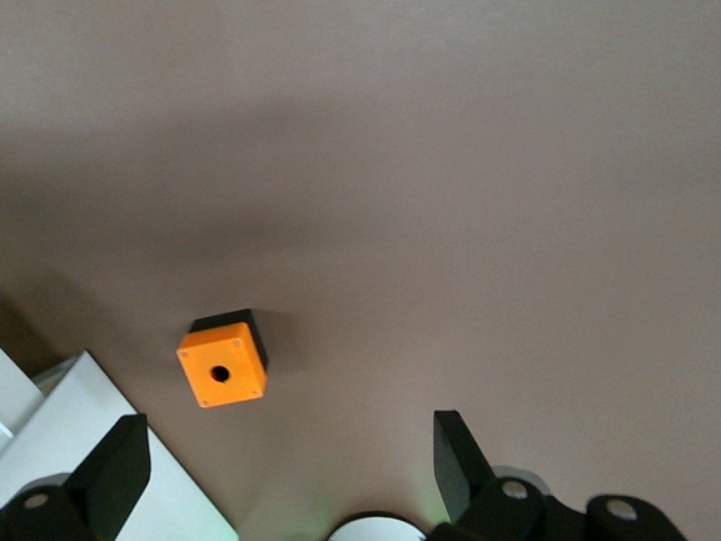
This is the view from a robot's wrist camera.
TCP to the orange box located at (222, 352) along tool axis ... 33.4 cm
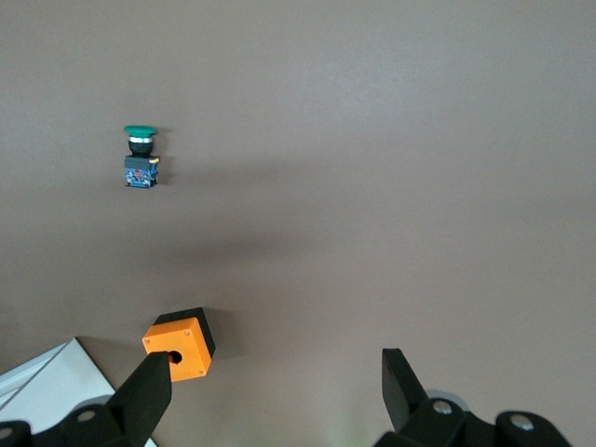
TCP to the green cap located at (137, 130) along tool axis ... 30.5 cm
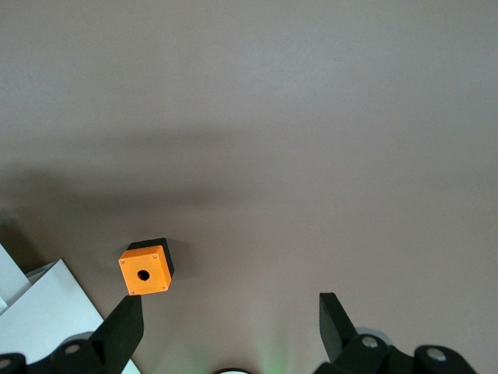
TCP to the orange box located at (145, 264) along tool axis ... 35.7 cm
